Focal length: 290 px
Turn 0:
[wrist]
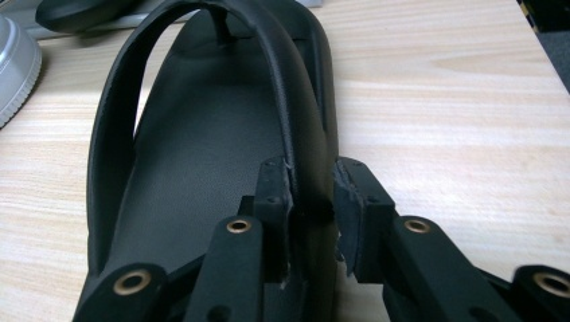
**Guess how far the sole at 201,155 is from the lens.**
About 15.4 centimeters.

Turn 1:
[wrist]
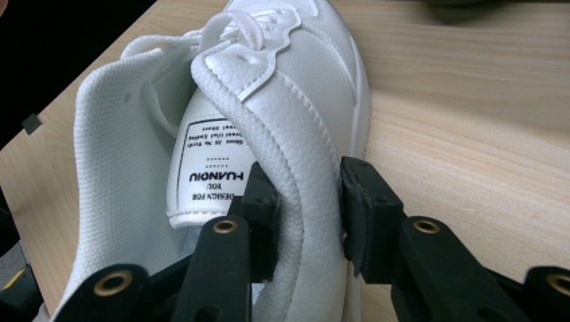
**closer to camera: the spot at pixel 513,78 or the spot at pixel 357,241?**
The spot at pixel 357,241.

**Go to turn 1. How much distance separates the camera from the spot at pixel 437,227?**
About 6.8 centimeters.

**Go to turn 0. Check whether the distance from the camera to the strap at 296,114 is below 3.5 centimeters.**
No.

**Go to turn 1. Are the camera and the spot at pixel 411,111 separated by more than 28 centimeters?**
No.

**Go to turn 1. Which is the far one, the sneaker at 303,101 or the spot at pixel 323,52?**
The spot at pixel 323,52.

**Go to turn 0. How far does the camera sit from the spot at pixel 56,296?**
About 13.5 centimeters.

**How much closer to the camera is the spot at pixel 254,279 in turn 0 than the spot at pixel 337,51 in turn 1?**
10.6 centimeters.

